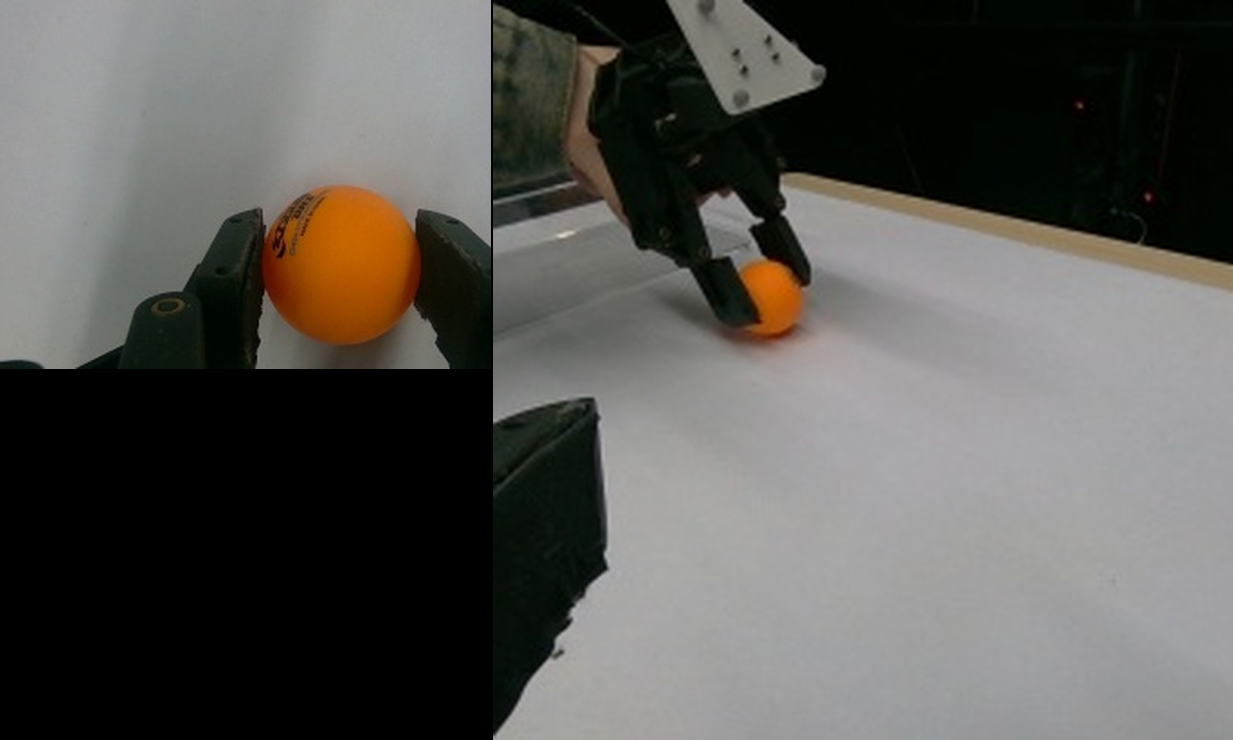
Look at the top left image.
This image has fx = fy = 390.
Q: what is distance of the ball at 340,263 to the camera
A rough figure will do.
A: Around 75 mm.
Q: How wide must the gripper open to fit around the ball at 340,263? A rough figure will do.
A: Around 33 mm.
